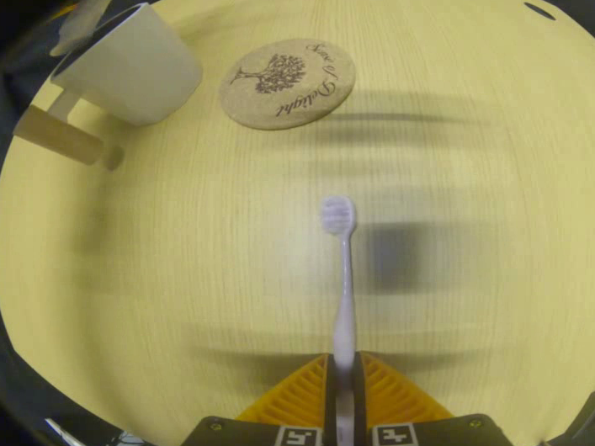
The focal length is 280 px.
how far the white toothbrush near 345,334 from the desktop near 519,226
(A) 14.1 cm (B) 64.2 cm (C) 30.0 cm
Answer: (A) 14.1 cm
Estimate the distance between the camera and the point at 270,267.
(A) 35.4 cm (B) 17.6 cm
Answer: (B) 17.6 cm
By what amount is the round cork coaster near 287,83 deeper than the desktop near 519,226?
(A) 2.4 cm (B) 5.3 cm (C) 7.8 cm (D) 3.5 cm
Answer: (B) 5.3 cm
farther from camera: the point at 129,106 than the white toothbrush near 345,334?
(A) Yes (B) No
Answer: (A) Yes
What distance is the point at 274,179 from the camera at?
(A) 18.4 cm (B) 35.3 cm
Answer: (A) 18.4 cm
